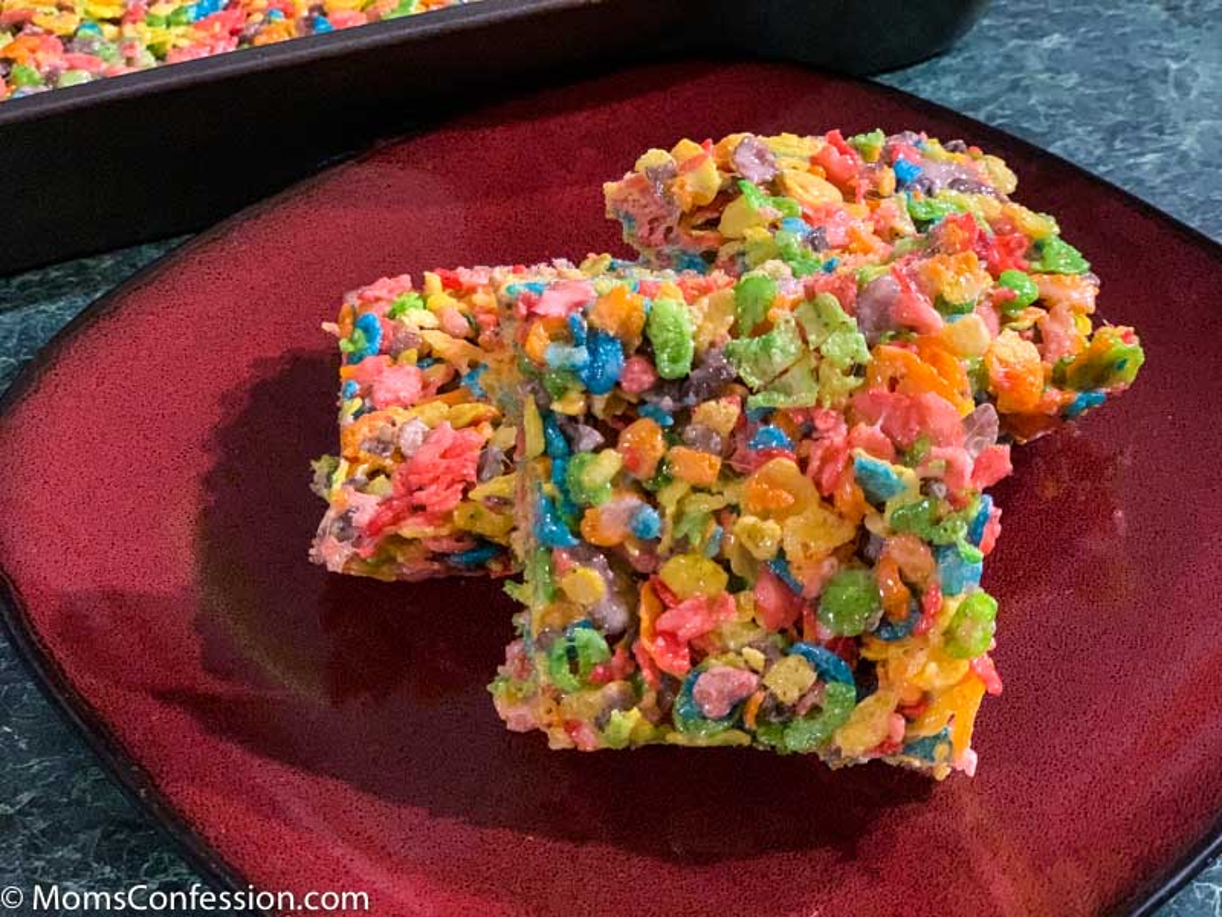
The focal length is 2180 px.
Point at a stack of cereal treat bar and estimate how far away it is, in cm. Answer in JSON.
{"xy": [737, 443], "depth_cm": 27.3}
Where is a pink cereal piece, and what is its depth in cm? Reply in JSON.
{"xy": [695, 616], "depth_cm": 27.2}
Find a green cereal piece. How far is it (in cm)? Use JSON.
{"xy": [671, 338], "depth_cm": 27.0}
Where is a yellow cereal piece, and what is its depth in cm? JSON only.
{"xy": [816, 534], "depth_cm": 26.7}
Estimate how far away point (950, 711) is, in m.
0.274
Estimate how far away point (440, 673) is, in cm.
30.4
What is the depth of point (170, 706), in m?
0.295
